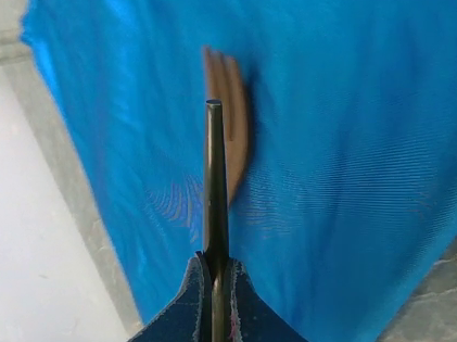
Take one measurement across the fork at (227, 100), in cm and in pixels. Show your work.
Physical size: about 4.7 cm
Edge pixels: (218, 51), (243, 177)
Size in the image = sqrt((243 - 218)^2 + (177 - 51)^2) = 128 px
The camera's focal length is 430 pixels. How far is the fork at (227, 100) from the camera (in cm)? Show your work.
Depth = focal length * physical size / size in the image = 430 * 4.7 / 128 = 15.8 cm
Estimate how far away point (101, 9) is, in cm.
21.2
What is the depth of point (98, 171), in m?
0.310
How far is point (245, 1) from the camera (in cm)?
13.1
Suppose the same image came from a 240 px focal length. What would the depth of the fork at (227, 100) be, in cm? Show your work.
Depth = focal length * physical size / size in the image = 240 * 4.7 / 128 = 8.8 cm
